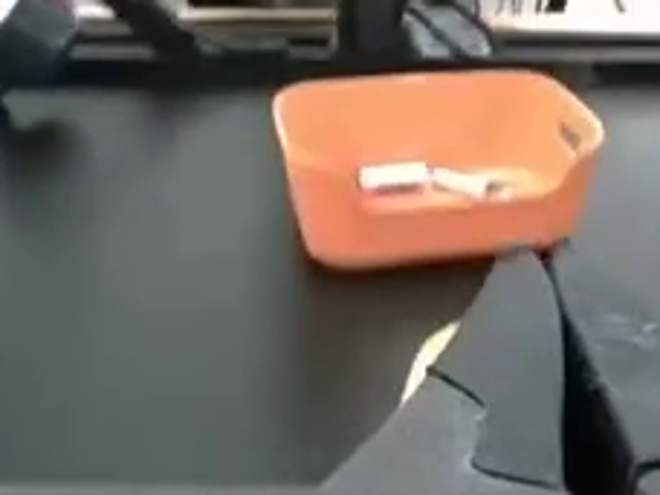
Question: From this photo, how wide is the orange tray located at (435, 160)? Report lengths in centimeters.
Answer: 14.5

